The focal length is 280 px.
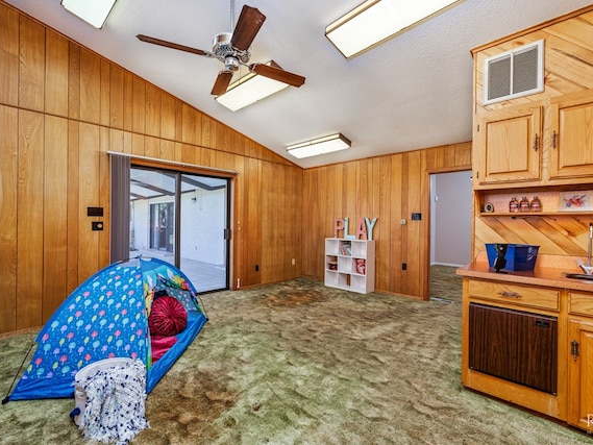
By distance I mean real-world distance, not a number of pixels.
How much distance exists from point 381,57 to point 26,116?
387cm

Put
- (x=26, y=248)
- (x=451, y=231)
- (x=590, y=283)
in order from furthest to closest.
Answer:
1. (x=451, y=231)
2. (x=26, y=248)
3. (x=590, y=283)

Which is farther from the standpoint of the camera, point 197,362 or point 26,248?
point 26,248

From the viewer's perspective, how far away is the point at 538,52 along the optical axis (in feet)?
6.70

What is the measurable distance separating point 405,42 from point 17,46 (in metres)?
4.05

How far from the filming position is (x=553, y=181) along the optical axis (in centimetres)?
194

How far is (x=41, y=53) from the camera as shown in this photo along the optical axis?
332cm

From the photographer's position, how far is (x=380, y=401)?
76.0 inches

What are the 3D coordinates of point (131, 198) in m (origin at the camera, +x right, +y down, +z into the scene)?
(-2.32, -0.34, 4.14)

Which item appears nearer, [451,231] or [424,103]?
[424,103]

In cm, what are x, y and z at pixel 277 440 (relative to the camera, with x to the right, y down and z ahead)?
(-10, 123, 161)

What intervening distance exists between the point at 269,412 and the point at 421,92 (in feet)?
11.3

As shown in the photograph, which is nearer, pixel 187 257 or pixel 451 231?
pixel 187 257

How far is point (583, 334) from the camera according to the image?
1.57 m

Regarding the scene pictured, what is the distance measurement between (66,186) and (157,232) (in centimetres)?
133

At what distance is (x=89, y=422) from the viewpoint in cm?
168

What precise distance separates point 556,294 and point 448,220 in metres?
6.79

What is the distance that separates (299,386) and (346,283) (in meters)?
3.23

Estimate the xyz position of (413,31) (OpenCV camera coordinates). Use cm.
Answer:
(104, -169, 246)

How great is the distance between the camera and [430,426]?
5.50ft

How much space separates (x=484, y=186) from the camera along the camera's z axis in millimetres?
2235

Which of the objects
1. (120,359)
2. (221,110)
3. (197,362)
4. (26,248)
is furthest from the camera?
(221,110)

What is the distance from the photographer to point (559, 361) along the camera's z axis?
1.64 m
